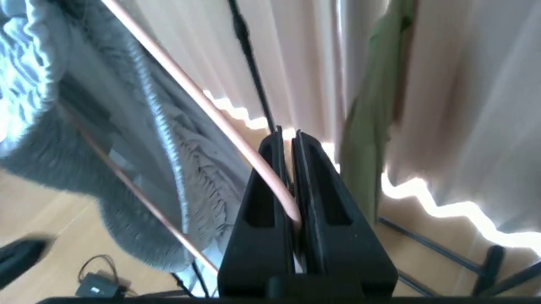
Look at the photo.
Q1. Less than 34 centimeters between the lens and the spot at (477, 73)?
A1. No

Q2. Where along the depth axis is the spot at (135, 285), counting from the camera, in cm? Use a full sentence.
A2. The distance between the lens and the spot at (135, 285) is 116.5 centimeters.

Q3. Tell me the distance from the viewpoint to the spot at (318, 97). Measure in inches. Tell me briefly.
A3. The spot at (318, 97) is at a depth of 39.2 inches.

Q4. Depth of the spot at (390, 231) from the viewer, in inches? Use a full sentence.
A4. The camera is separated from the spot at (390, 231) by 39.1 inches.

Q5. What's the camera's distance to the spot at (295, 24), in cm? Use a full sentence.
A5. From the lens, the spot at (295, 24) is about 73.2 centimeters away.

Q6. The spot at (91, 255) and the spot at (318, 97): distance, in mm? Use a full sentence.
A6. The actual distance between the spot at (91, 255) and the spot at (318, 97) is close to 1271 millimeters.

